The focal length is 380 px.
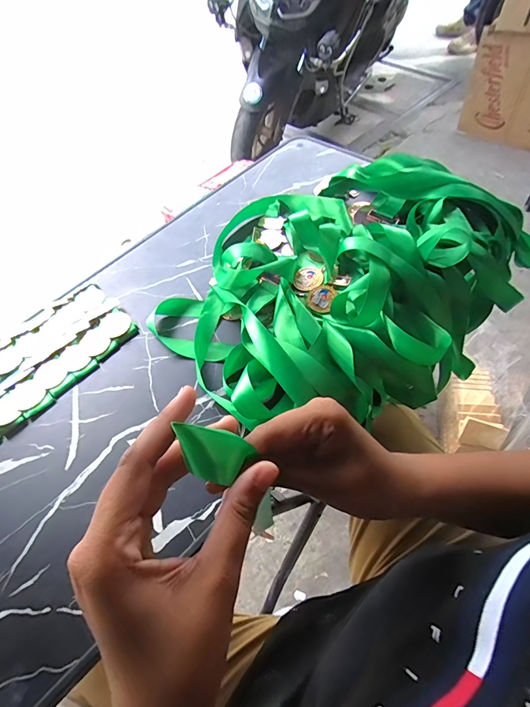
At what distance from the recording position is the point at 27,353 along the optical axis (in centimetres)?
46.7

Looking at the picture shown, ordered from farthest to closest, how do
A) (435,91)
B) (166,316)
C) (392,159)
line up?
(435,91), (392,159), (166,316)

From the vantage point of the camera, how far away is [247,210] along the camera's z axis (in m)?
0.56

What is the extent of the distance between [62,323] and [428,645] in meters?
0.49

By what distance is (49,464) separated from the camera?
39.0 cm

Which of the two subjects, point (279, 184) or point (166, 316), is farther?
point (279, 184)

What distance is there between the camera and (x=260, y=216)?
0.56 meters

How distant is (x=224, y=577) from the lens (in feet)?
0.55

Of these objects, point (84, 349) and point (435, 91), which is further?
point (435, 91)

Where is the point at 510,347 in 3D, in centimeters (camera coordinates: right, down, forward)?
(73.9, -1.9, 113.2)

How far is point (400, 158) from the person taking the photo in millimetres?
524

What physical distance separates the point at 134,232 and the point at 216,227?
76.92 inches

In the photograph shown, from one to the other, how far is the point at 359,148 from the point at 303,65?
633mm

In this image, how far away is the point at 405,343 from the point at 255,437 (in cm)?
22.7

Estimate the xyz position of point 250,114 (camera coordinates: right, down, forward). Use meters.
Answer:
(-0.063, -1.020, 1.604)

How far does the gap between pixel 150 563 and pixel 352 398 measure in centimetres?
26.2

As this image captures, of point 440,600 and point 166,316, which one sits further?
point 166,316

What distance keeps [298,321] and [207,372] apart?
118 mm

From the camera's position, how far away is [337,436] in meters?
0.23

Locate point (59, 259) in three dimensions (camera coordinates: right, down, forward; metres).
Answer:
(-1.097, -0.499, 1.998)

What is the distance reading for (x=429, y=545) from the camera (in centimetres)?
30.8

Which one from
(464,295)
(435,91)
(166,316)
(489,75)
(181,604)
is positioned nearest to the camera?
(181,604)

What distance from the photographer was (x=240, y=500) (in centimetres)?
18.2
